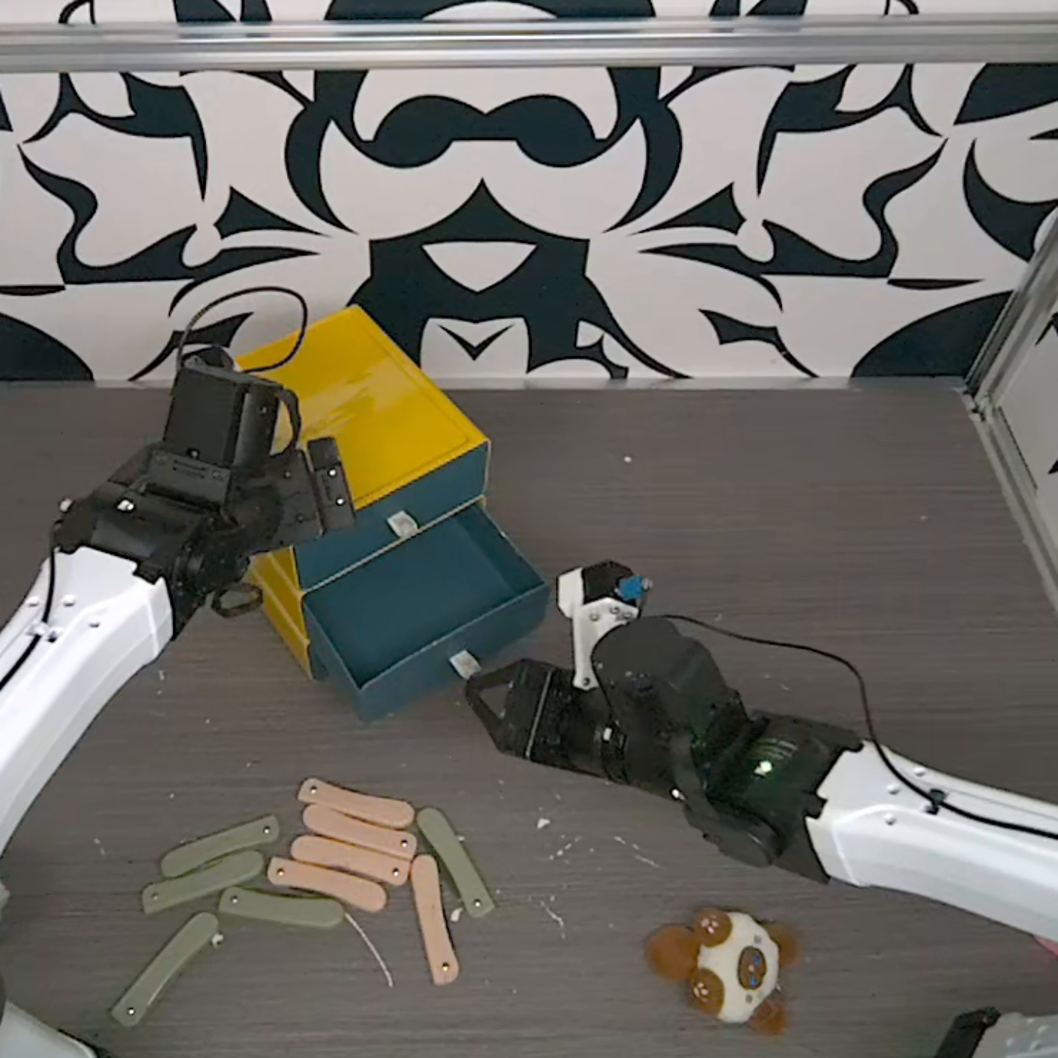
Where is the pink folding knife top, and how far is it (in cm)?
(350, 798), 91.5 cm
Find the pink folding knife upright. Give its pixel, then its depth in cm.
(439, 944), 84.4 cm
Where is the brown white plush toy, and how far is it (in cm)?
(732, 964), 80.8 cm
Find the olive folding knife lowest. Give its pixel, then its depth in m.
(178, 951), 0.840 m
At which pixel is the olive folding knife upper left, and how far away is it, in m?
(190, 852), 0.885 m
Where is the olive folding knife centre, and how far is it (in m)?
(272, 907), 0.864 m
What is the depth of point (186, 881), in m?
0.87
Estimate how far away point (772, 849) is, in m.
0.60
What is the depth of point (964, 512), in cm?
113.8
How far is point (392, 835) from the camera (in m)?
0.89
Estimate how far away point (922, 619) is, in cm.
103.9
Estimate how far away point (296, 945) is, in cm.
85.3
